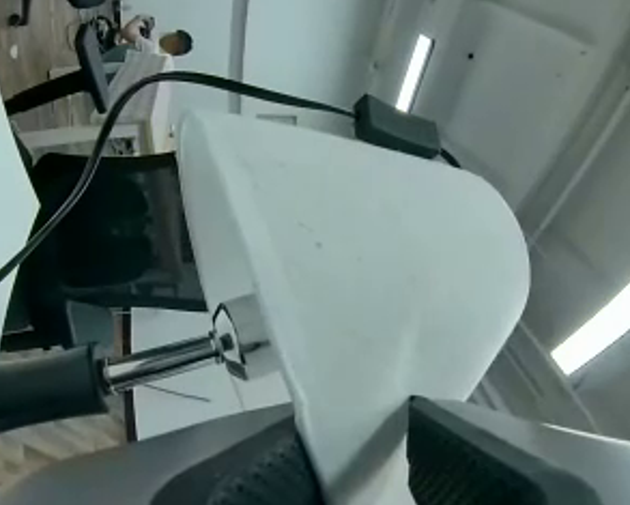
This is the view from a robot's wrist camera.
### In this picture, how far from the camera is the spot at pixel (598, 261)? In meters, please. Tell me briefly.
Roughly 1.98 m from the viewpoint.

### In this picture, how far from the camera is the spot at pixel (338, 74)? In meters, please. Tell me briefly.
Roughly 3.94 m from the viewpoint.

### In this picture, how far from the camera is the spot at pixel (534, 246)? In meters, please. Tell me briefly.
Roughly 2.54 m from the viewpoint.

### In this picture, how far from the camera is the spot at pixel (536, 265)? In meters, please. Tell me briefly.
Roughly 2.54 m from the viewpoint.

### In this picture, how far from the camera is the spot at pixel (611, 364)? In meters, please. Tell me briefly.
Roughly 1.92 m from the viewpoint.

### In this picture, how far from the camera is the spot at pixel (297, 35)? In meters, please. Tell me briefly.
Roughly 3.48 m from the viewpoint.

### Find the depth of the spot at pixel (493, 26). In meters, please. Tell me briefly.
Looks like 2.38 m.

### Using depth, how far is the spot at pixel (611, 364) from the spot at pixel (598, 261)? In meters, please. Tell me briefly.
Somewhere around 0.88 m.

